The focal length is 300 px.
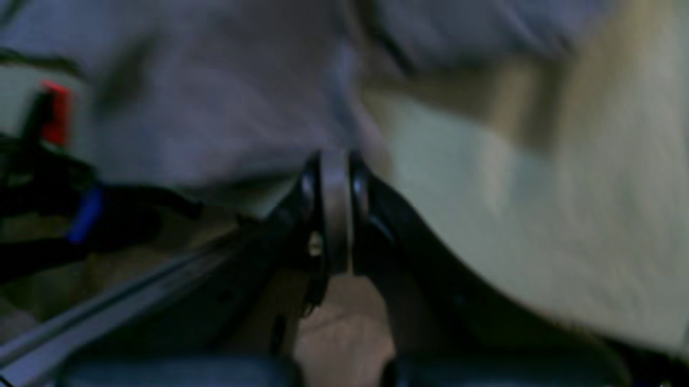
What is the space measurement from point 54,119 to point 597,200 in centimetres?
27.8

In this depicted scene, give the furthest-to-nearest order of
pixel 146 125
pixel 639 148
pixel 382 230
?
pixel 146 125 → pixel 639 148 → pixel 382 230

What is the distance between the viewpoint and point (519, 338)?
4.7cm

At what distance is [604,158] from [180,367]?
0.162 meters

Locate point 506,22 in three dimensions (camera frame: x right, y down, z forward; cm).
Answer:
(6.5, -6.9, 11.7)

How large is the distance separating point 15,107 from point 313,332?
0.989 meters

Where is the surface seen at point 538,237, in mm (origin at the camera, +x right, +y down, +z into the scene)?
(89, 20, 136)

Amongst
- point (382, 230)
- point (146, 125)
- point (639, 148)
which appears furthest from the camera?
point (146, 125)

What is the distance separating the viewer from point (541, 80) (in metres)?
0.124

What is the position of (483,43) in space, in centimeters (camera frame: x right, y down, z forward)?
(5.7, -6.2, 12.1)

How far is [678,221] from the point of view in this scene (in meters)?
0.123

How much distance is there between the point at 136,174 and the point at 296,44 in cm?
11.1

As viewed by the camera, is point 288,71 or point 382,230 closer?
point 382,230

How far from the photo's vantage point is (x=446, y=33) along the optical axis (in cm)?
12.2

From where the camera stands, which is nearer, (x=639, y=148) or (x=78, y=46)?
(x=639, y=148)

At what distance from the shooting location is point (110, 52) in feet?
0.490

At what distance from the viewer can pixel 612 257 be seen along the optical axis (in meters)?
0.131

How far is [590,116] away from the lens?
12.3 cm

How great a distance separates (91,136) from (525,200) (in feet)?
0.750

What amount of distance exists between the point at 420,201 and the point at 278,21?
4.12 inches

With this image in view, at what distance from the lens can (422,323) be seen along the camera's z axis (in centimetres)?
6.4

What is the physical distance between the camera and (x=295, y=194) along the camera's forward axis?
0.306ft
